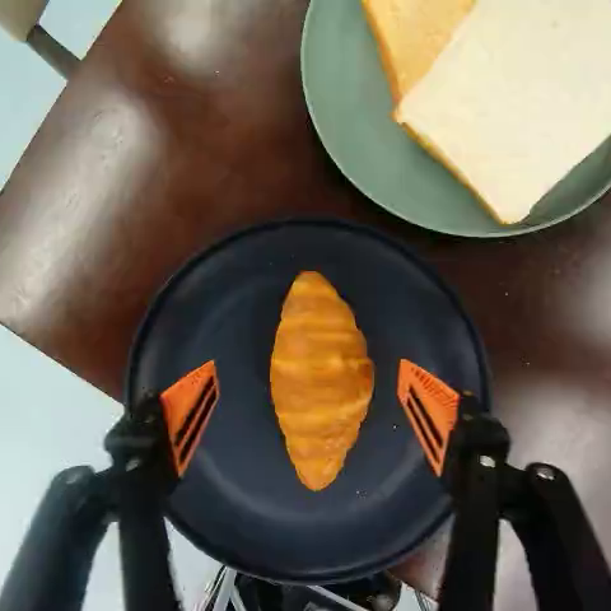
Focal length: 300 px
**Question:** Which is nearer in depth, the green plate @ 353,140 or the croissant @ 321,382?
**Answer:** croissant

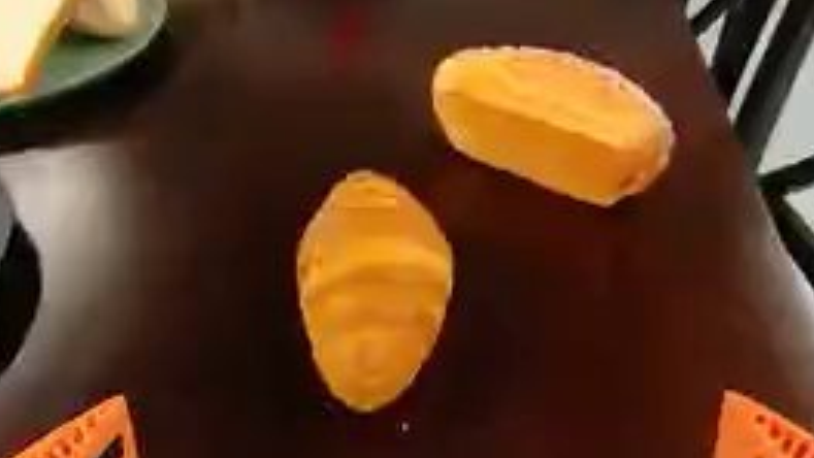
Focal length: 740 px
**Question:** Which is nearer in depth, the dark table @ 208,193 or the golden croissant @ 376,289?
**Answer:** golden croissant

